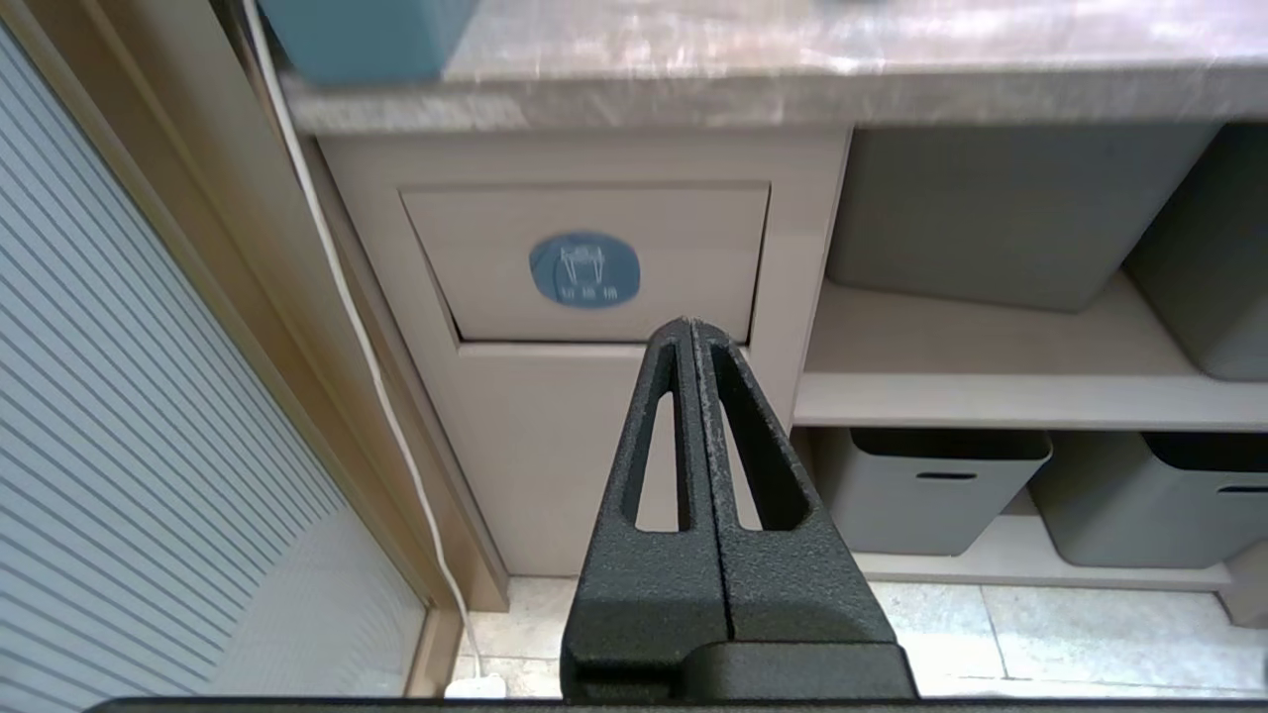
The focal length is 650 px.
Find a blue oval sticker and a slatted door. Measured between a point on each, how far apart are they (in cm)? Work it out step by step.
Blue oval sticker: at (583, 269), depth ≈ 59.7 cm
Slatted door: at (129, 446), depth ≈ 43.6 cm
Offset in the image plane ≈ 33.1 cm
Depth offset = 59.7 − 43.6 = 16.1 cm
Straight-line distance = √(offset in the image plane² + depth offset²) = √(33.1² + 16.1²) = 36.8 cm
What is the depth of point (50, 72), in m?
0.355
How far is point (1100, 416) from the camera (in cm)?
73.3
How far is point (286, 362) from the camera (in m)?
0.574
